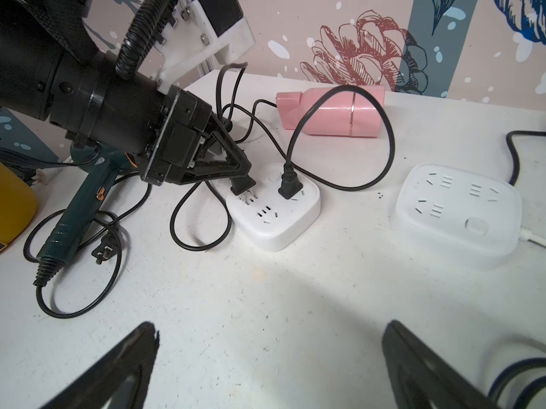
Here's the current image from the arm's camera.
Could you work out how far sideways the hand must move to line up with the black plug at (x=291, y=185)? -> Lining my fingers up with the black plug at (x=291, y=185) takes a sideways move of 2.2 centimeters to the right.
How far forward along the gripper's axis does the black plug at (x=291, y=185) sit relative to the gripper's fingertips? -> The black plug at (x=291, y=185) lies ahead of the gripper tips, along the gripper axis, by 17.9 centimeters.
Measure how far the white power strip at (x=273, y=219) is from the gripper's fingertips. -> From the fingertips, the distance to the white power strip at (x=273, y=219) comes to 16.2 centimeters.
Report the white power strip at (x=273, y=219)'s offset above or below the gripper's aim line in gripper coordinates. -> The gripper's vertical error to the white power strip at (x=273, y=219), expressed in its own frame, is 4.1 centimeters down.
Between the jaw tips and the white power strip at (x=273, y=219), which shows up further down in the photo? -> The jaw tips are further down in the photo.
